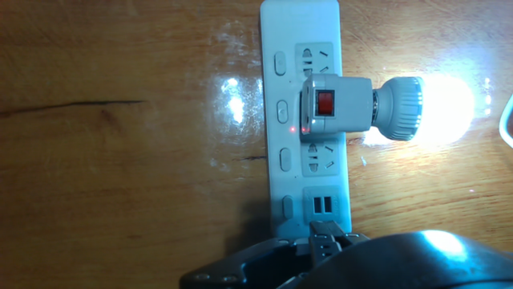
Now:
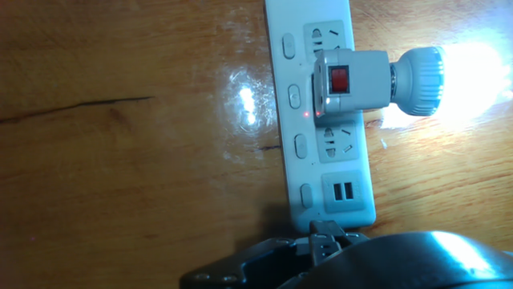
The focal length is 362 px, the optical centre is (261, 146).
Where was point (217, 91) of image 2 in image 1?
[208, 100]
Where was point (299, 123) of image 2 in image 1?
[285, 137]
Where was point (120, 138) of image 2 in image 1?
[110, 139]
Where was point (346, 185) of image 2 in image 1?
[326, 198]
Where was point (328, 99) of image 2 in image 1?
[313, 121]
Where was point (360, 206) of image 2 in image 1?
[337, 220]
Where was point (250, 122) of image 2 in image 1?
[238, 132]
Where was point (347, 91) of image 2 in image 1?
[332, 115]
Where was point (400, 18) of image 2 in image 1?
[387, 43]
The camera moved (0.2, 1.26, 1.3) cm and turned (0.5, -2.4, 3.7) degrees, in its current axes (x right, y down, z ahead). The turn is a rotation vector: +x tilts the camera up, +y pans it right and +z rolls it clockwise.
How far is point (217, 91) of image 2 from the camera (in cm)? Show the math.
In image 1: (208, 100)
Lens distortion: small
Without the rotation = (208, 100) rotated by (-0.5, 2.4, -3.7) degrees = (221, 106)
Parallax in y = 106 - 91 = 15 px
Pixels from centre = 106 - 146 = -40 px
Depth = (focal length · move down - pixels from centre · move ahead) / parallax = (362 · 1.26 - (-40) · 1.3) / 15 = (456.12 - (-52)) / 15 = 508.12 / 15 = 33.9 cm
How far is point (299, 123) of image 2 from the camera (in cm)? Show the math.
In image 1: (285, 137)
Lens distortion: small
Without the rotation = (285, 137) rotated by (-0.5, 2.4, -3.7) degrees = (300, 138)
Parallax in y = 138 - 123 = 15 px
Pixels from centre = 138 - 146 = -8 px
Depth = (focal length · move down - pixels from centre · move ahead) / parallax = (362 · 1.26 - (-8) · 1.3) / 15 = (456.12 - (-10.4)) / 15 = 466.52 / 15 = 31.1 cm
